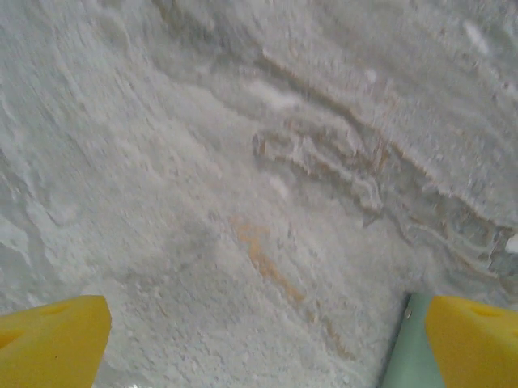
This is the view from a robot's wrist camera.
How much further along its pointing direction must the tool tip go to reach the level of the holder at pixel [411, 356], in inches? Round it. About 3 inches, forward only.
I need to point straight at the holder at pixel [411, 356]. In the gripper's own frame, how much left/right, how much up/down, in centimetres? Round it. The gripper should go 10 centimetres to the right and 12 centimetres down.
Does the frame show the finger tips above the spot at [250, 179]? No.
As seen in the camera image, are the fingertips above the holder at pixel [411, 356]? Yes.
